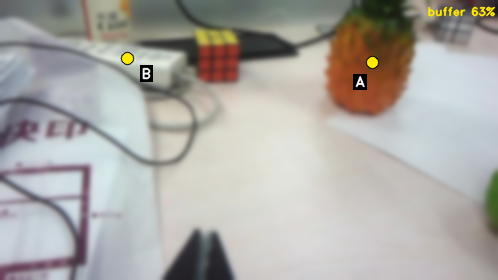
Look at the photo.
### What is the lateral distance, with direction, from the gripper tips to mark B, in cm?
13.8 cm to the left

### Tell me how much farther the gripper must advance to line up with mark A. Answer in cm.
32.3 cm

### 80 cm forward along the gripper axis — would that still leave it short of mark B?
No

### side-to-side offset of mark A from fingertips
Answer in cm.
15.5 cm to the right

